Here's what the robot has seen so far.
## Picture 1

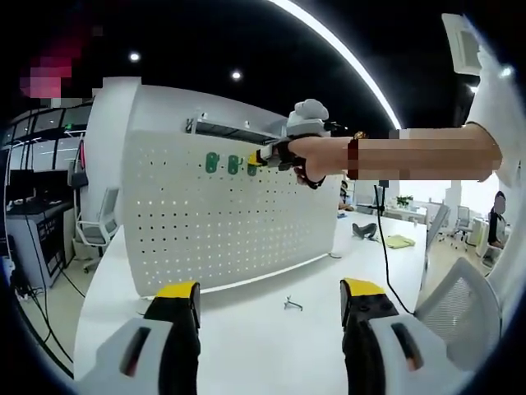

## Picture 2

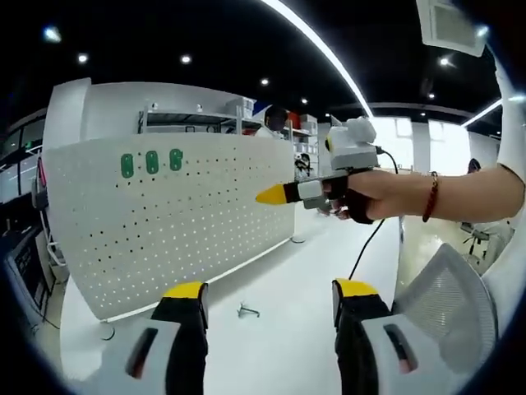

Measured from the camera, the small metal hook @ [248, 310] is 31.3cm away.
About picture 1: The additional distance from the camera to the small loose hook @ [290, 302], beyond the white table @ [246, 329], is 8.6cm.
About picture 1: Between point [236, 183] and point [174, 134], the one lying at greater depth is point [236, 183].
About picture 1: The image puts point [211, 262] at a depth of 38.4cm.
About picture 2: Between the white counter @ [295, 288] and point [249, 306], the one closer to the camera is point [249, 306].
